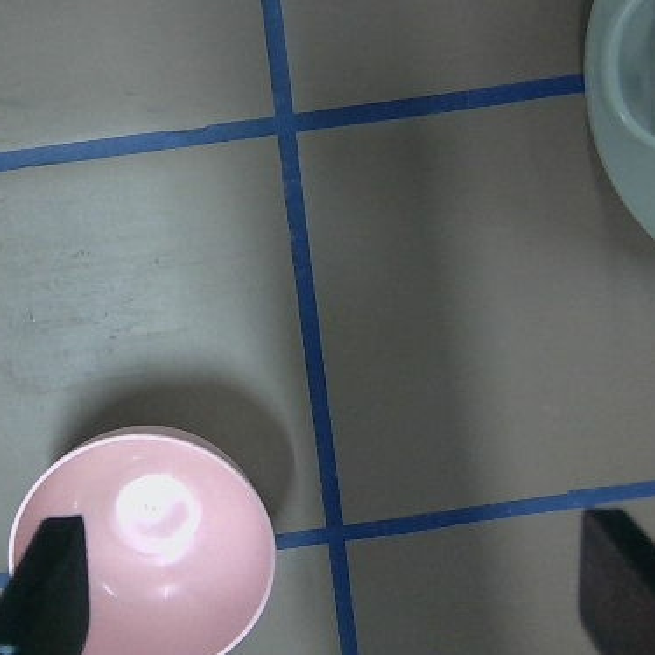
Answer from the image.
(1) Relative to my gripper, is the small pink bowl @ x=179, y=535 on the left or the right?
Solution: For the small pink bowl @ x=179, y=535, it's left.
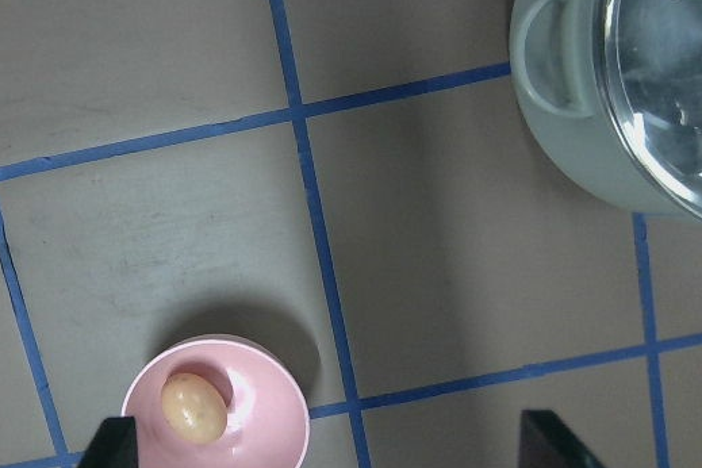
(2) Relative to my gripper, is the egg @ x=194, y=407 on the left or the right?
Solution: For the egg @ x=194, y=407, it's left.
